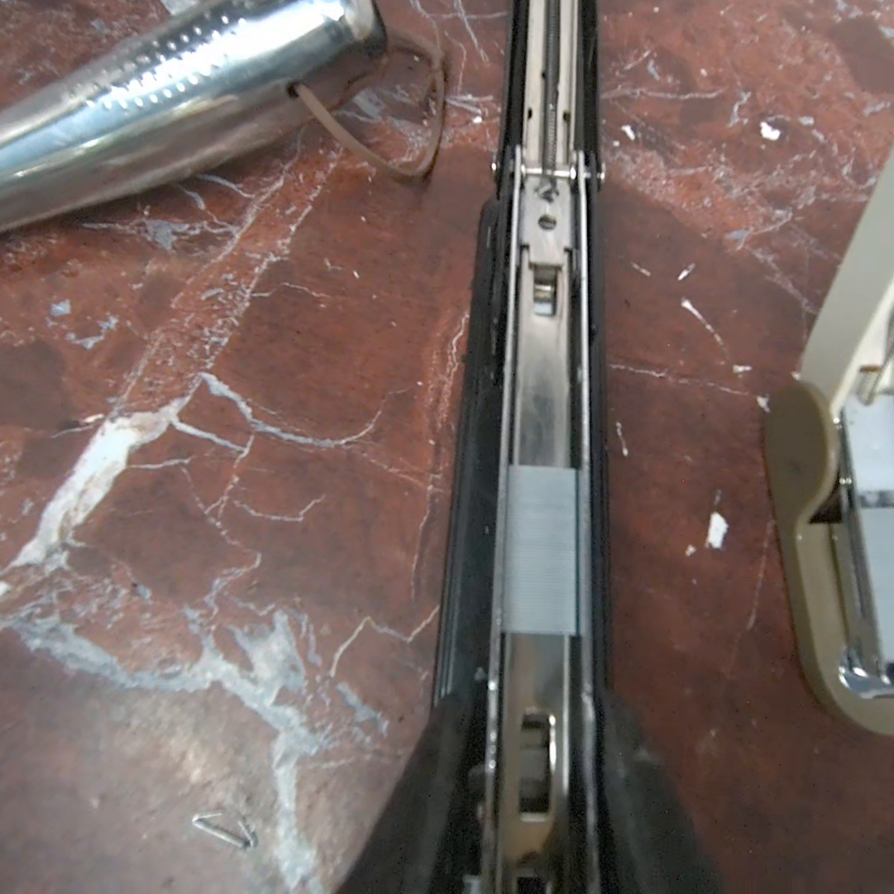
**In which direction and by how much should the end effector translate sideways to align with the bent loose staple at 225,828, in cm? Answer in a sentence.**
The side-to-side move that centers the gripper on the bent loose staple at 225,828 is 5.6 cm to the left.

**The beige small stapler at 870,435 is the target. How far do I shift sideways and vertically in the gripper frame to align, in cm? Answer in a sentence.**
The alignment correction needed for the beige small stapler at 870,435 in gripper coordinates is 7.3 cm to the right and 3.0 cm up.

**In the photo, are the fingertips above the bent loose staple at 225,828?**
Yes.

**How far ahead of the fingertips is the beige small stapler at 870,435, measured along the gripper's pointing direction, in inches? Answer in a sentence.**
Moving straight along its axis, the tool tip reaches the level of the beige small stapler at 870,435 after 1.5 in.

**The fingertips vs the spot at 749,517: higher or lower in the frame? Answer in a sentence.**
In the frame, the fingertips appear lower than the spot at 749,517.

